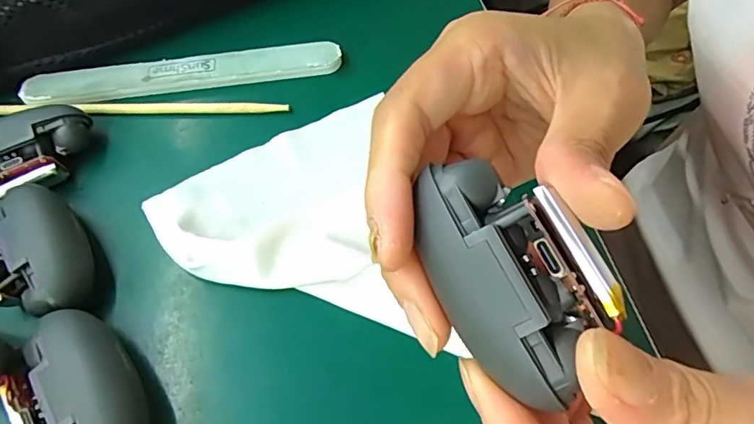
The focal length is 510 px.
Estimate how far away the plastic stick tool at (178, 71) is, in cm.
28.1
